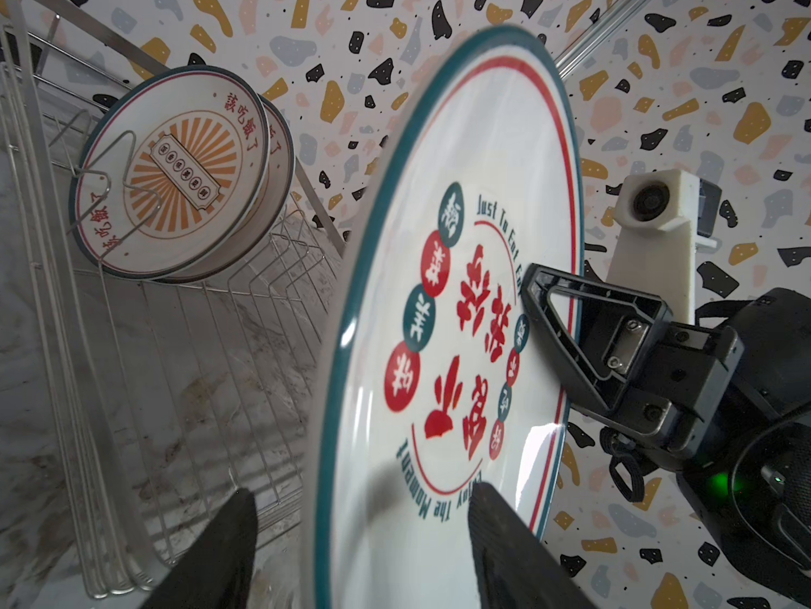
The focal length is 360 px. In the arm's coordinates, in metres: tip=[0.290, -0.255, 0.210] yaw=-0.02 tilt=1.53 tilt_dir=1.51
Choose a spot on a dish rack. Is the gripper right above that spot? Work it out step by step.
Dish rack: at (179, 368)
Where the gripper would land: (363, 503)
Gap right in the picture ≈ -0.028 m
Gap up in the picture ≈ 0.180 m
Picture right, in the arm's axes = (cos(yaw), sin(yaw)) = (cos(-0.02), sin(-0.02)) = (1.000, -0.020)
Picture up, in the arm's axes = (-sin(yaw), cos(yaw)) = (0.020, 1.000)
Move = gap right × picture right + gap up × picture up = -0.028 × (1.000, -0.020) + 0.180 × (0.020, 1.000) = (-0.024, 0.181) m
New position = tip + move = (0.290, -0.255) + (-0.024, 0.181) = (0.266, -0.074) m
Distance to move = √((-0.024)² + 0.181²) = 0.183 m
Lined up (within 0.02 m)? 0.183 ≥ 0.02, so no
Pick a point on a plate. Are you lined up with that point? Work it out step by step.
Plate: at (190, 122)
Where the gripper would land: (363, 503)
Gap right in the picture ≈ -0.138 m
Gap up in the picture ≈ 0.262 m
Picture right, in the arm's axes = (cos(yaw), sin(yaw)) = (cos(-0.02), sin(-0.02)) = (1.000, -0.020)
Picture up, in the arm's axes = (-sin(yaw), cos(yaw)) = (0.020, 1.000)
Move = gap right × picture right + gap up × picture up = -0.138 × (1.000, -0.020) + 0.262 × (0.020, 1.000) = (-0.133, 0.265) m
New position = tip + move = (0.290, -0.255) + (-0.133, 0.265) = (0.157, 0.010) m
Distance to move = √((-0.133)² + 0.265²) = 0.297 m
Lined up (within 0.02 m)? 0.297 ≥ 0.02, so no
